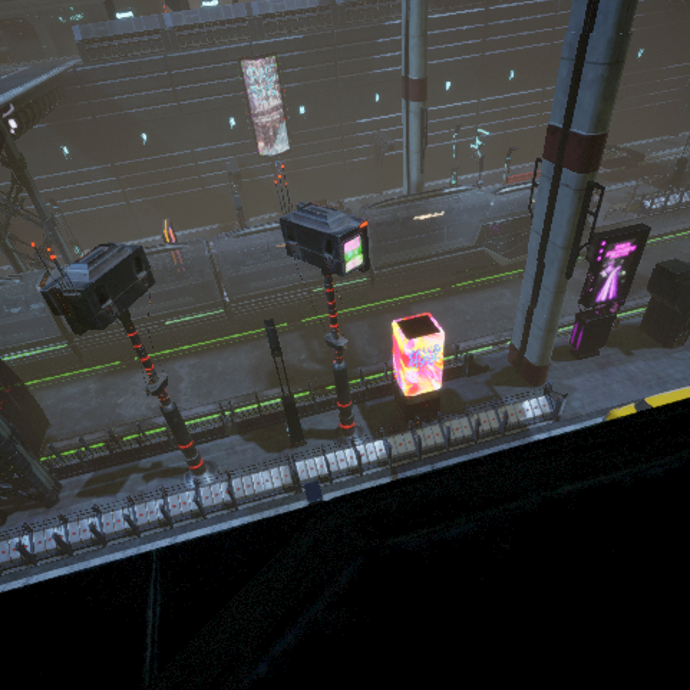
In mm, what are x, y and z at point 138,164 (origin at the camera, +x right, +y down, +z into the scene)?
(-15811, -13636, 36373)

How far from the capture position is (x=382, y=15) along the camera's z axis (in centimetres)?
3607

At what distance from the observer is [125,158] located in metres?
36.1

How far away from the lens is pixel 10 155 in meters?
22.7

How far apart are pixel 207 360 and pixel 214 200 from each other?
1859 centimetres

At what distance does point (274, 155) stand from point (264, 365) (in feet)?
65.0

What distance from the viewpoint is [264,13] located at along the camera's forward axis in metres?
34.1

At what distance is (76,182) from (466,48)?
3195 cm

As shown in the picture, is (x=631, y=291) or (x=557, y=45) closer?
(x=631, y=291)

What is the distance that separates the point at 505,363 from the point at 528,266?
16.7ft

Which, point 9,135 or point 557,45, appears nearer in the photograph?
point 9,135

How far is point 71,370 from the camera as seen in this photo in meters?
26.3

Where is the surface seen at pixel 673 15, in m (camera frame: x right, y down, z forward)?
(27.34, -27.19, 41.04)

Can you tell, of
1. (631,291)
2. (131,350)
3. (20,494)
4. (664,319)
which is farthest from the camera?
(631,291)

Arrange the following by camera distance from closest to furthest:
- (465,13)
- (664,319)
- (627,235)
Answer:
1. (627,235)
2. (664,319)
3. (465,13)

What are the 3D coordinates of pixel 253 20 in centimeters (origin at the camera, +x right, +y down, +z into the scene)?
(-639, -2232, 3401)

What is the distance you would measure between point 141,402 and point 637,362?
24.5 metres

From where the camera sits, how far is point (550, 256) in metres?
17.4

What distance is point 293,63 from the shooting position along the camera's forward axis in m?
35.6

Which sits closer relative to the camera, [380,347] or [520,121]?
[380,347]

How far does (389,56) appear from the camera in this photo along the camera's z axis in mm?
37062

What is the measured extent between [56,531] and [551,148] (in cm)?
2190

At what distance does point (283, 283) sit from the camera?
27588 mm
